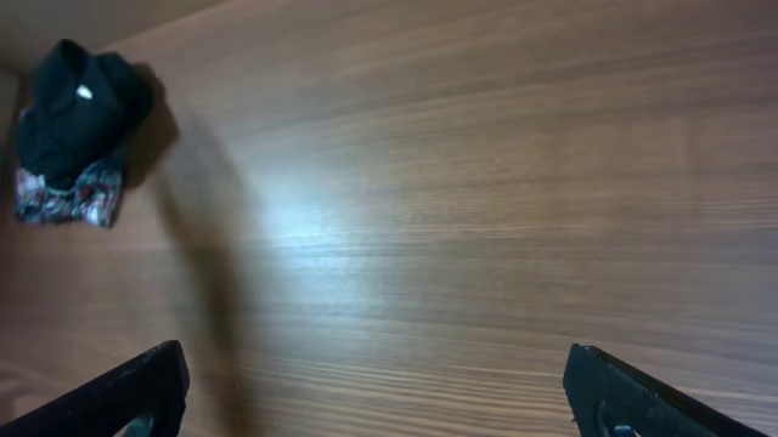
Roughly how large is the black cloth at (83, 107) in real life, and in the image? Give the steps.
Physical span ~ 20.8 cm
Edge pixels: (43, 175), (115, 54)
Span in the image = sqrt((115 - 43)**2 + (175 - 54)**2) = 141 px
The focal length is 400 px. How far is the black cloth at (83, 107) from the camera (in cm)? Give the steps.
Distance from the camera = focal length * physical span / span in the image = 400 * 20.8 / 141 = 59.0 cm
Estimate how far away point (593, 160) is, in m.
0.350
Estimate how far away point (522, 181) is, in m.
0.370
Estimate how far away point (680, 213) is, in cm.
31.6
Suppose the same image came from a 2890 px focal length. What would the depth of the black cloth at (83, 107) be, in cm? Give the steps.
Distance from the camera = focal length * physical span / span in the image = 2890 * 20.8 / 141 = 426.3 cm
